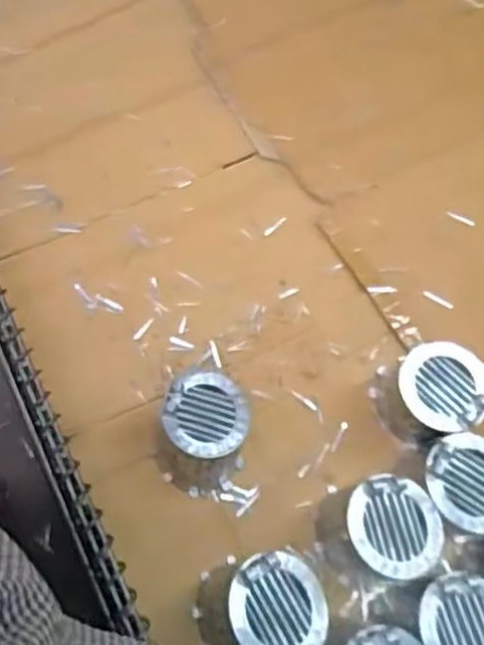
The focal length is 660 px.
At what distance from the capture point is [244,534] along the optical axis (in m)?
0.763

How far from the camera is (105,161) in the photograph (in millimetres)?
878

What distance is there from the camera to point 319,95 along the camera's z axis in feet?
3.122

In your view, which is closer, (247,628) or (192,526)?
(247,628)

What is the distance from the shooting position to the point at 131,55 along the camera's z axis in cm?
94.0

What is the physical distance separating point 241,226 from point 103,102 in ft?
0.902

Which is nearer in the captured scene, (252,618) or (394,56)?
(252,618)

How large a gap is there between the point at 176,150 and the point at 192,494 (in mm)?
447

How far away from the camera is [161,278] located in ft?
2.751

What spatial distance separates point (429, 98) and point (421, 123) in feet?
0.180

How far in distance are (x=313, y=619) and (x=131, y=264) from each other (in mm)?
428

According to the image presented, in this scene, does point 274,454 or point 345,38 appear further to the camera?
point 345,38

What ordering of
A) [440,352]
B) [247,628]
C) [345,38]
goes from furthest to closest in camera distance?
[345,38] → [440,352] → [247,628]

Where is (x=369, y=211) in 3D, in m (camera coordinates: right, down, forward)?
(0.165, -0.153, 0.897)

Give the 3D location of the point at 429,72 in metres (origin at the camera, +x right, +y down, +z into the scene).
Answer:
(0.281, -0.383, 1.003)

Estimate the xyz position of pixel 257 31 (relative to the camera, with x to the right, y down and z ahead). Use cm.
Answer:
(2.5, -44.8, 97.1)

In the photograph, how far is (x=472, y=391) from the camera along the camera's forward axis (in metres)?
0.722

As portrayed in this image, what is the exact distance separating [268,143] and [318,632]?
589mm

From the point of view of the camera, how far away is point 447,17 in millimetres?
1053

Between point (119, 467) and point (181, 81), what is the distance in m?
0.544

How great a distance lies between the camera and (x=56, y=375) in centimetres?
78.3

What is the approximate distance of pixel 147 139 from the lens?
900mm

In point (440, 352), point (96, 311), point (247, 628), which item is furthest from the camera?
point (96, 311)
